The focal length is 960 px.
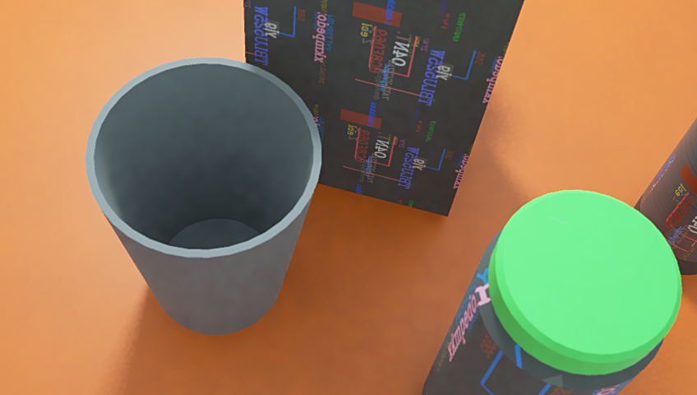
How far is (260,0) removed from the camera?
0.37 meters

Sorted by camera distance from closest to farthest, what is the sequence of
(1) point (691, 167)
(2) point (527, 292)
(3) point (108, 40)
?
(2) point (527, 292), (1) point (691, 167), (3) point (108, 40)

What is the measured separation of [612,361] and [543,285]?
1.17 inches

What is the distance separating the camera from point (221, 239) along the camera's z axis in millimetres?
454

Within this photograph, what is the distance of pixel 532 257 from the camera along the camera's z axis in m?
0.29

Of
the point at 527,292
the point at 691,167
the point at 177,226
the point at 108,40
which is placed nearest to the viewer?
the point at 527,292

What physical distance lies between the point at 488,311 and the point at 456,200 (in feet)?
0.58

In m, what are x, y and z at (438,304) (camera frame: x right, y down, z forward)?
(0.042, 0.050, 0.450)

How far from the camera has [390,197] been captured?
469 mm

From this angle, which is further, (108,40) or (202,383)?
(108,40)

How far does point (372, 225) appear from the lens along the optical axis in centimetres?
46.7

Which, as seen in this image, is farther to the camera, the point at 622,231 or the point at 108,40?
the point at 108,40

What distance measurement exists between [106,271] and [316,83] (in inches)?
5.34

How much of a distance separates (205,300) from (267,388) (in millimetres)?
64

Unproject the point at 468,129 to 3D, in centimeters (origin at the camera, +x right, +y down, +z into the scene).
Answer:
(5.1, -2.9, 40.5)

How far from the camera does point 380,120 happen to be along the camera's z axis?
41.5cm

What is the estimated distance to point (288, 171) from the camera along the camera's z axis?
0.40m

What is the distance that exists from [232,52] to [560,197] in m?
0.26

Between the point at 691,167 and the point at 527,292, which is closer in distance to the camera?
the point at 527,292

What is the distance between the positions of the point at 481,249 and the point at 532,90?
0.333 feet

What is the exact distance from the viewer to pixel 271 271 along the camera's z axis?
379 mm

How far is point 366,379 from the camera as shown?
430 mm

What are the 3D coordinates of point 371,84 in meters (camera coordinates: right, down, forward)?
(0.009, -0.047, 0.395)
